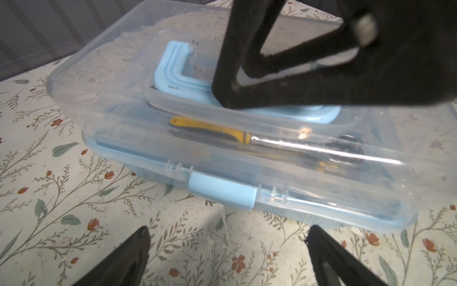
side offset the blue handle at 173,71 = Left by 3.6cm.
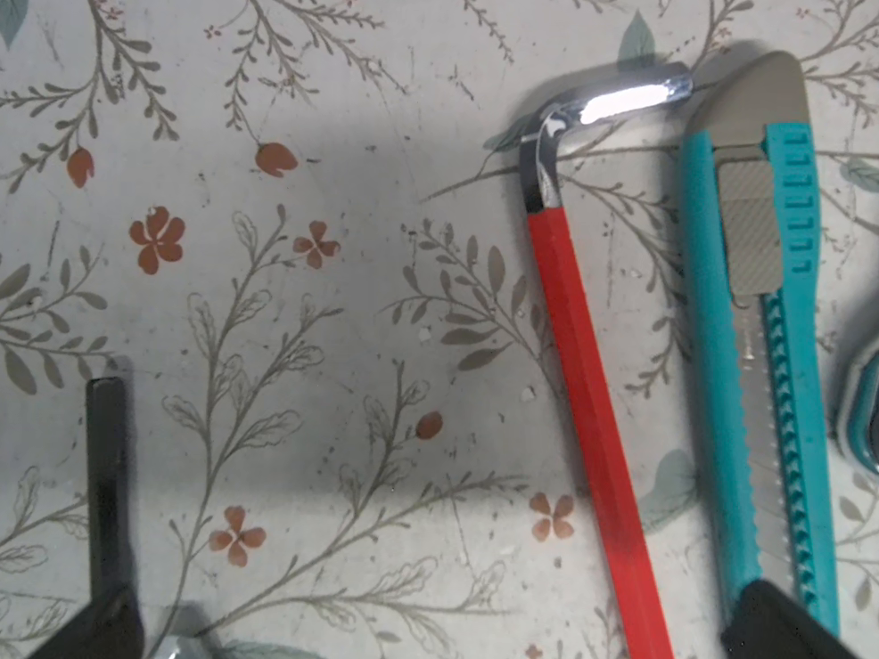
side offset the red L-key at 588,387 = Right by 3.9cm.
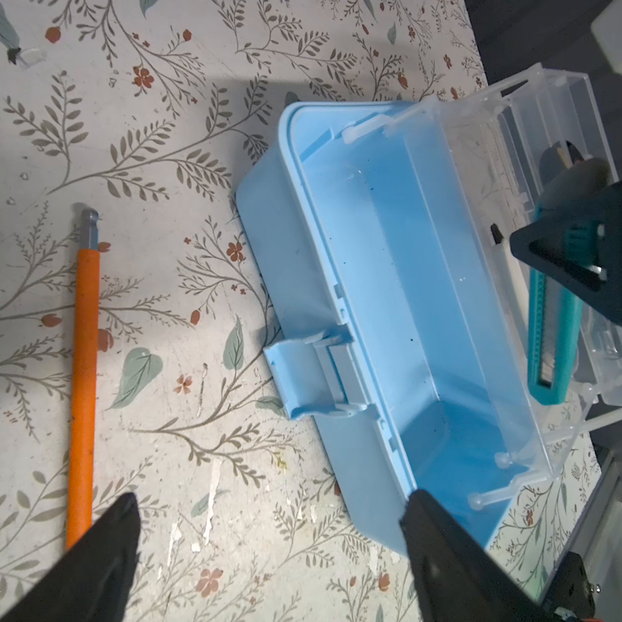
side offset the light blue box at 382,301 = Right by 9.8cm.
